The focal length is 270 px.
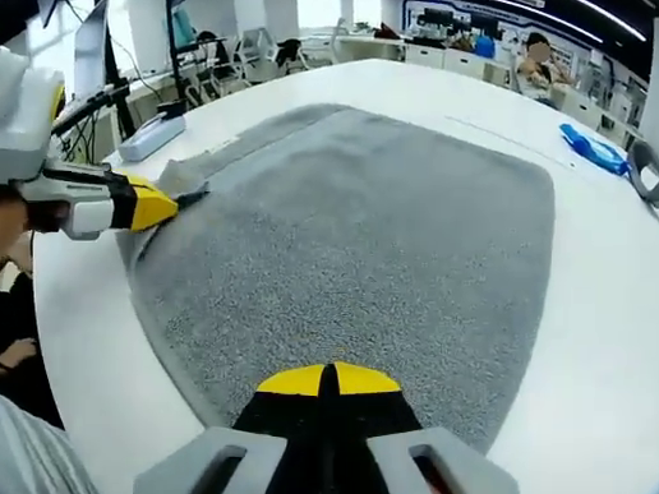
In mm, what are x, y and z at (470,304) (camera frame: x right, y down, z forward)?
(84, 34, 144)

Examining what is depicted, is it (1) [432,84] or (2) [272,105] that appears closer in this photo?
(2) [272,105]

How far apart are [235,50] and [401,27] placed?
395.8 centimetres

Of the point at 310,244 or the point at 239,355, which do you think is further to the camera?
the point at 310,244

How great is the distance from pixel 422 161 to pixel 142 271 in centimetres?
27.7

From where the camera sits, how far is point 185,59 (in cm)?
161.6

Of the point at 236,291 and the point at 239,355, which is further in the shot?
the point at 236,291

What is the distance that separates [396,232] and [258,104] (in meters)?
0.398

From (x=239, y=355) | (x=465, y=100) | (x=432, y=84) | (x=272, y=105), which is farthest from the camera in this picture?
(x=432, y=84)

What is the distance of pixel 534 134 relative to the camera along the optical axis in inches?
14.34

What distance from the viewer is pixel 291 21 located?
3116mm

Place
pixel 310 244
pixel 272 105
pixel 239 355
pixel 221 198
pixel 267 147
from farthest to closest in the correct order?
pixel 272 105
pixel 267 147
pixel 221 198
pixel 310 244
pixel 239 355

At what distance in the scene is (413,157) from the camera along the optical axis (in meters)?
0.266

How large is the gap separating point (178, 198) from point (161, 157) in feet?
0.518

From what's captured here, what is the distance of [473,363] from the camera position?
118mm

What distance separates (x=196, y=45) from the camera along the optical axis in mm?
1166

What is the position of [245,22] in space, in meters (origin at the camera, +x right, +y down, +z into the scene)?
(-1.243, -3.440, 2.911)

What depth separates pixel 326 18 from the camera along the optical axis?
146.84 inches

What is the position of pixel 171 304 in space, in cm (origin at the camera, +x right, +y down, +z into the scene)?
(-10.0, 3.7, 14.8)

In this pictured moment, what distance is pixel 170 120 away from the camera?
344 millimetres

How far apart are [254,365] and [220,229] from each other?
11.3 centimetres

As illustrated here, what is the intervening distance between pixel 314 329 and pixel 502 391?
0.108 metres

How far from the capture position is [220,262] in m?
0.171
